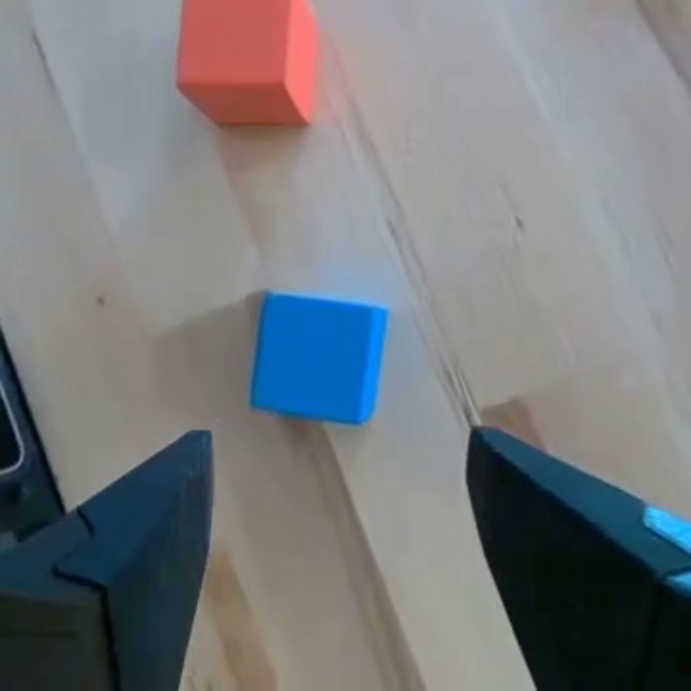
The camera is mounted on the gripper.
gripper advance needed to reach the blue cube (millimetres):
53
the blue cube side-to-side offset from the fingertips (millimetres):
left by 2
gripper-frame up/down to the blue cube (millimetres):
up by 4
